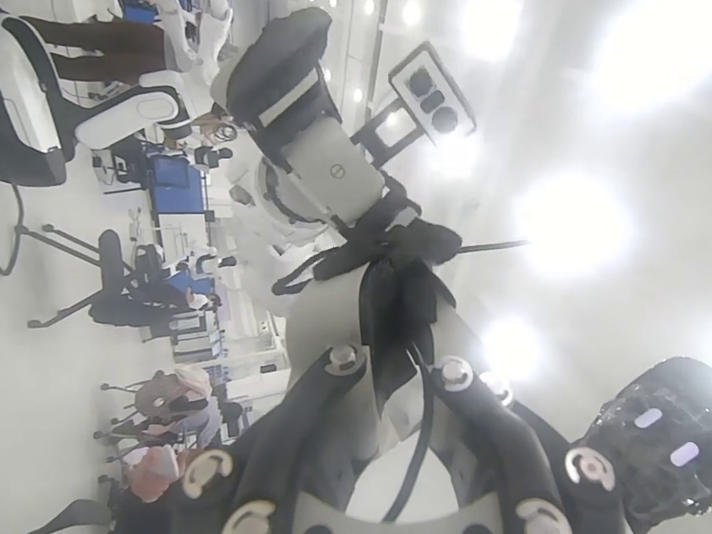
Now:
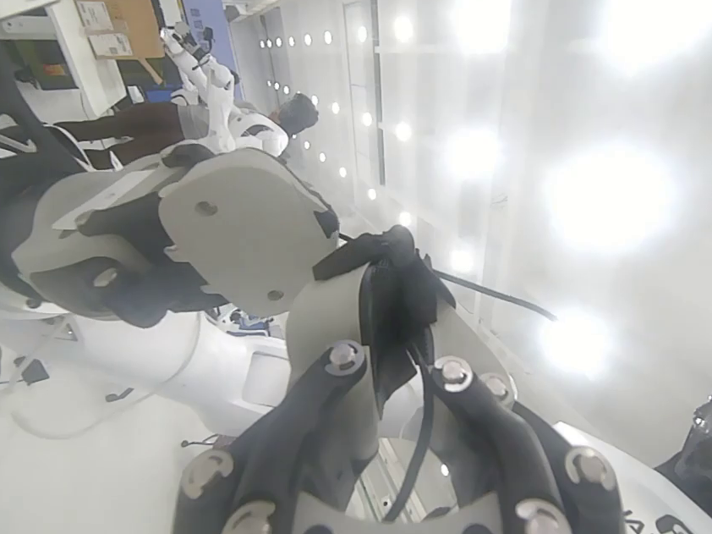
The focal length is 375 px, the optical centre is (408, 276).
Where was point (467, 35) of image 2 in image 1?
[472, 36]
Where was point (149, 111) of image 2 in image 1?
[129, 29]
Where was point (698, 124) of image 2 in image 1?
[660, 173]
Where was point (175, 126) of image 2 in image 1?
[156, 52]
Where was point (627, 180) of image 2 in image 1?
[590, 210]
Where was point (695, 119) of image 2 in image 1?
[658, 168]
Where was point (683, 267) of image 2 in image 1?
[621, 299]
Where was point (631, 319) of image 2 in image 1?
[567, 338]
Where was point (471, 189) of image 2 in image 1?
[447, 188]
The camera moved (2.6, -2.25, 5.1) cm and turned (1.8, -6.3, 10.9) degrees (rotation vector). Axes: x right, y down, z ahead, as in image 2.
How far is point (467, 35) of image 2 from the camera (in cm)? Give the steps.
In image 1: (472, 36)
Lens distortion: small
Without the rotation = (472, 36) rotated by (-1.8, 6.3, -10.9) degrees = (467, 37)
Shift in y = 37 - 35 = 2 px, too small to triangulate
Depth by eye ≈ 420.4 cm
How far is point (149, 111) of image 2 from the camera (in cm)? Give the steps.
In image 1: (129, 29)
Lens distortion: small
Without the rotation = (129, 29) rotated by (-1.8, 6.3, -10.9) degrees = (157, 111)
Shift in x = 157 - 149 = 8 px, too small to triangulate
Depth by eye ≈ 232.4 cm
